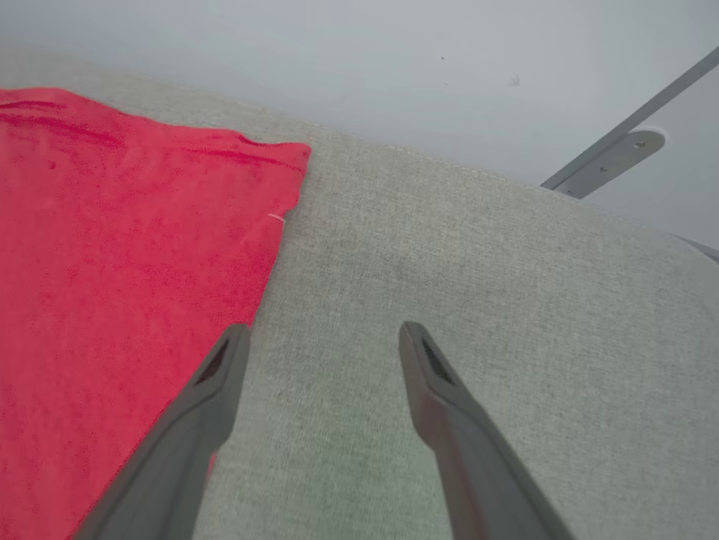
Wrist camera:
- How far would I have to move to get from the flat garment at (24,262) to the spot at (13,463) in a straight line?
- approx. 10.1 centimeters
- How far would I have to move to get from the grey table at (474,254) to the spot at (439,284) in a straight line?
- approx. 3.1 centimeters
- How far would I have to move to get from the spot at (601,412) to the spot at (677,436) in a straight line?
- approx. 5.8 centimeters
- How far would I have to move to get from the spot at (153,125) to the spot at (120,350) in a straight line?
- approx. 13.7 centimeters
- Is the grey table at (474,254) more distant from the camera than 44 centimeters? Return a boolean.
- false
